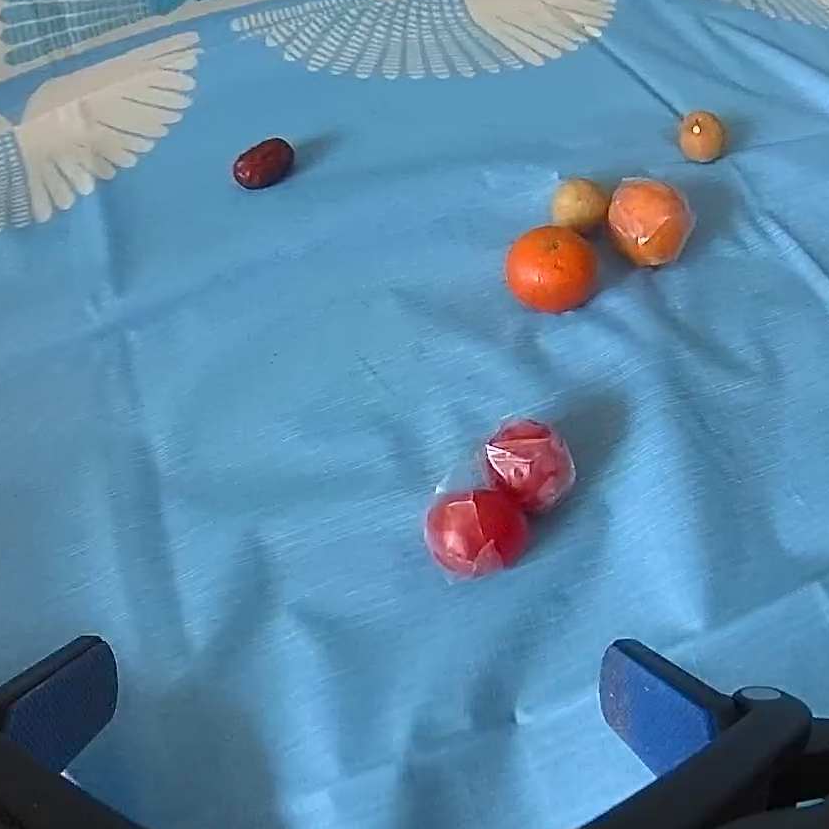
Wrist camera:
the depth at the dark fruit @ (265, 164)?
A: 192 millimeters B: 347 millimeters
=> B: 347 millimeters
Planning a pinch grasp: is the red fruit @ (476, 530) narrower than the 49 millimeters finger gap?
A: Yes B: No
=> A: Yes
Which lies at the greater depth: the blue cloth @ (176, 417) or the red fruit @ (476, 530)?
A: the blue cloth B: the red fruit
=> A: the blue cloth
